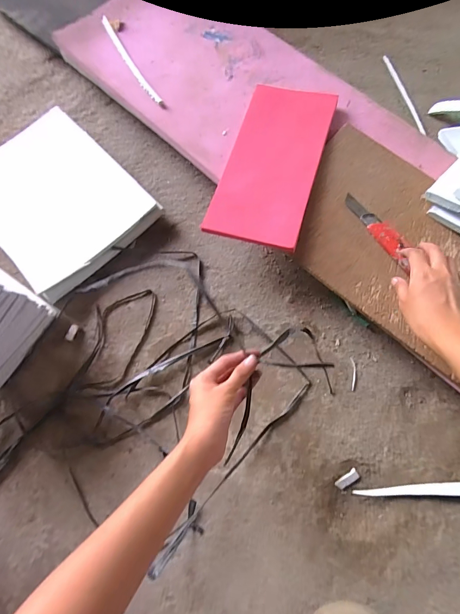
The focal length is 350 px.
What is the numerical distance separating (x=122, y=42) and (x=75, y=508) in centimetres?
74.6

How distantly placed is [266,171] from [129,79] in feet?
0.98

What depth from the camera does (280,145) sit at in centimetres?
51.8

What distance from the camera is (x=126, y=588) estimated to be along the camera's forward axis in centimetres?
25.7

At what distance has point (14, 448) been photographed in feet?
1.57

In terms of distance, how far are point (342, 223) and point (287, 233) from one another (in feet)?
0.28

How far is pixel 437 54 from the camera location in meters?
0.65

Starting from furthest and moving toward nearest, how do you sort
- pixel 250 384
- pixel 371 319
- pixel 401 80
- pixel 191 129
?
pixel 401 80 → pixel 191 129 → pixel 371 319 → pixel 250 384

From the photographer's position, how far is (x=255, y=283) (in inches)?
21.15

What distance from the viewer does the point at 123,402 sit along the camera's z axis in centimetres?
49.6

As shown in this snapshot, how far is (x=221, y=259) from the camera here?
55.1cm

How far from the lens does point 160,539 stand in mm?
284

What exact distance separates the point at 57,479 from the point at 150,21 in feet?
2.50

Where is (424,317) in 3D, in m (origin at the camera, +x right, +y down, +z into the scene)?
(0.193, 0.011, 0.346)

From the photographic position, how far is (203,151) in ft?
1.77

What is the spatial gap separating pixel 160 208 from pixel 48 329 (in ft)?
0.80

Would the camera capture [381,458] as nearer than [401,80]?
Yes

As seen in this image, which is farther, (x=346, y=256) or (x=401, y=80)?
(x=401, y=80)

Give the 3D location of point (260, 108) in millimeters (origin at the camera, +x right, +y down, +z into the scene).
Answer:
(48, -310, 546)

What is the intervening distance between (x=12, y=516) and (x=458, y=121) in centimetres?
90.5

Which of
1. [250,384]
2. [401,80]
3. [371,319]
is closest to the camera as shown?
[250,384]

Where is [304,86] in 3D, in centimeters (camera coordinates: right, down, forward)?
(12.1, -35.7, 56.7)
